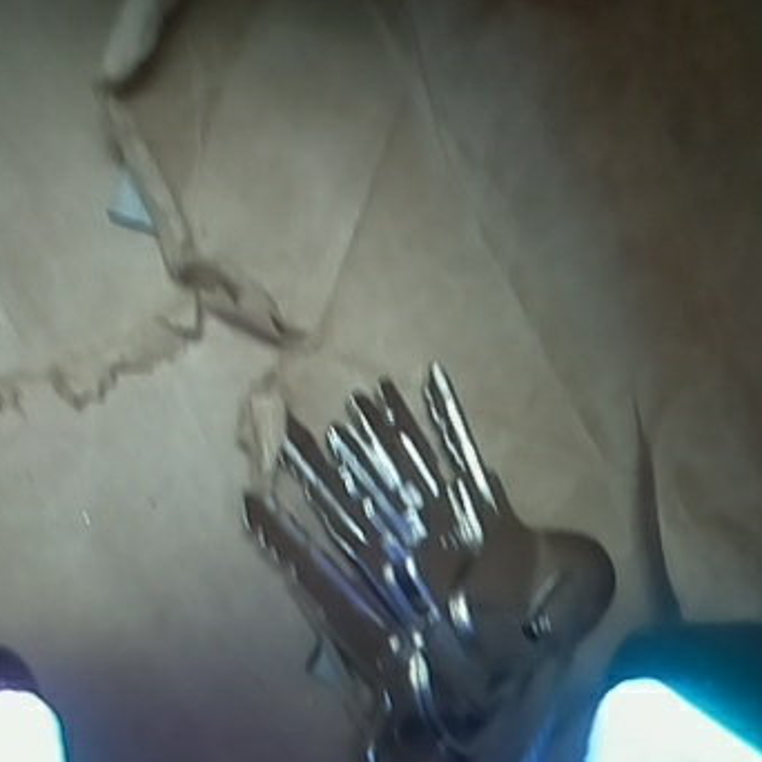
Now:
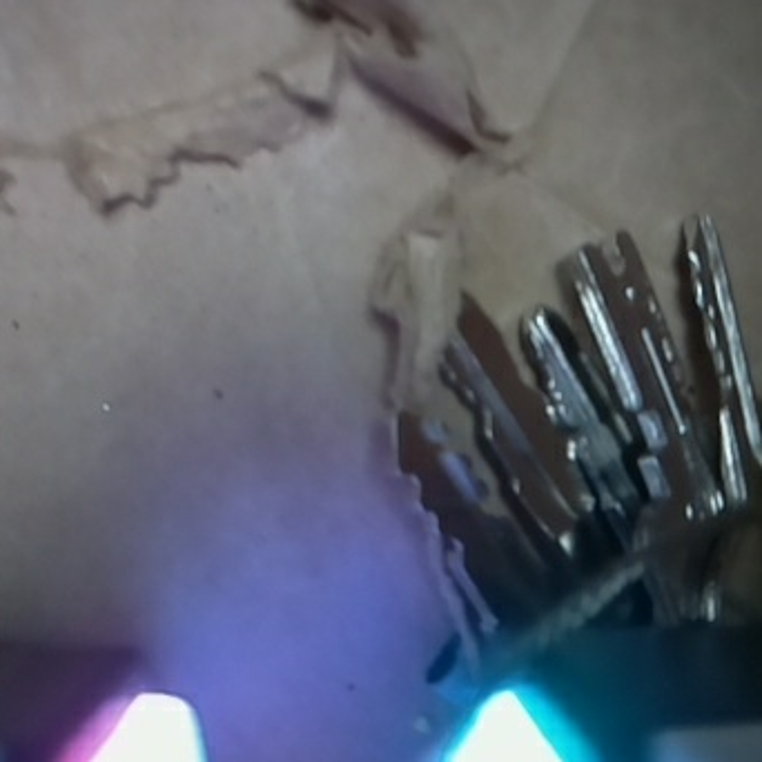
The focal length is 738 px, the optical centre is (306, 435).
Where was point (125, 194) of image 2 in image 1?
[87, 394]
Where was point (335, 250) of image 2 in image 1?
[212, 410]
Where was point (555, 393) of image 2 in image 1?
[349, 477]
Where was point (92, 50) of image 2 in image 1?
[60, 318]
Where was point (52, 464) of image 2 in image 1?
[56, 555]
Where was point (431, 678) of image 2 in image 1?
[308, 668]
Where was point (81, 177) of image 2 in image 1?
[60, 388]
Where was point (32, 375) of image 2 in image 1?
[41, 504]
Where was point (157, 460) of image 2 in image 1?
[119, 546]
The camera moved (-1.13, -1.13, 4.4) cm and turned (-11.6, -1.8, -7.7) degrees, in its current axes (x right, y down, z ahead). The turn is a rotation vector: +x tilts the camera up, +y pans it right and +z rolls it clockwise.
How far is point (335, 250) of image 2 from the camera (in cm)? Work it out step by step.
Match in image 1: (212, 410)
Lens distortion: small
With the camera's turn undone = (212, 410) rotated by (11.6, 1.8, 7.7) degrees = (248, 247)
Disparity in x = 248 - 335 = -87 px
Pixels from centre = 248 - 306 = -58 px
Depth = (focal length * move right - pixels from centre * move ahead) / disparity = (738 * (-1.13) - (-58) * 4.4) / (-87) = (-833.94 - (-255.2)) / (-87) = -578.74 / (-87) = 6.7 cm
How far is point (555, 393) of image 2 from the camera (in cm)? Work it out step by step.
Match in image 1: (349, 477)
Lens distortion: small
With the camera's turn undone = (349, 477) rotated by (11.6, 1.8, 7.7) degrees = (377, 334)
Disparity in x = 377 - 555 = -178 px
Pixels from centre = 377 - 306 = 71 px
Depth = (focal length * move right - pixels from centre * move ahead) / disparity = (738 * (-1.13) - 71 * 4.4) / (-178) = (-833.94 - 312.4) / (-178) = -1146.34 / (-178) = 6.4 cm
